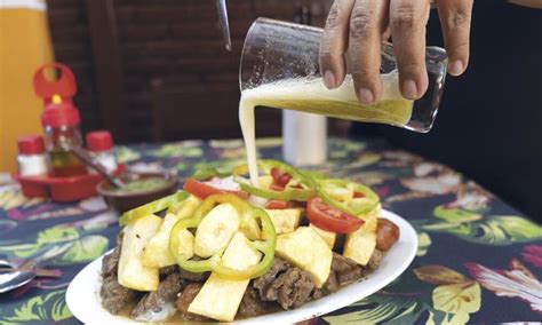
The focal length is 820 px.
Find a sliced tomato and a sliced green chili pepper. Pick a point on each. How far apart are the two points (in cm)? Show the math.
Sliced tomato: pixel (207, 189), depth ≈ 66.5 cm
Sliced green chili pepper: pixel (217, 256), depth ≈ 59.7 cm
Gap in the image plane ≈ 4.9 cm
Depth gap = 66.5 - 59.7 = 6.8 cm
Distance = sqrt(gap in the image plane^2 + depth gap^2) = sqrt(4.9^2 + 6.8^2) = 8.4 cm
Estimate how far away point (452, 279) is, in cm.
65.2
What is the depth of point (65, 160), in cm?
91.6
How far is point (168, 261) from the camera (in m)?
0.609
